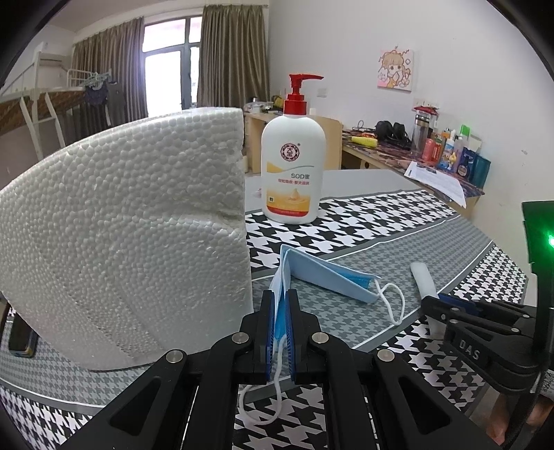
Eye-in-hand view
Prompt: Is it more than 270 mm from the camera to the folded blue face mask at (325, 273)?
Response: nope

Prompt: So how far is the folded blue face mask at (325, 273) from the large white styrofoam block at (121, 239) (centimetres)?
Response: Roughly 16.3 cm.

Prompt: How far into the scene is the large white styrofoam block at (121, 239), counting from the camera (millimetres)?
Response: Somewhere near 72 mm.

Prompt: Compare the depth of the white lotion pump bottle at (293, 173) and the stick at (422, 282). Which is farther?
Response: I'd go with the white lotion pump bottle.

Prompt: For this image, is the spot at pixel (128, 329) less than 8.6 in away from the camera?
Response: yep

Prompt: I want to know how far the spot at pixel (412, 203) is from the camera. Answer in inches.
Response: About 15.1 in.

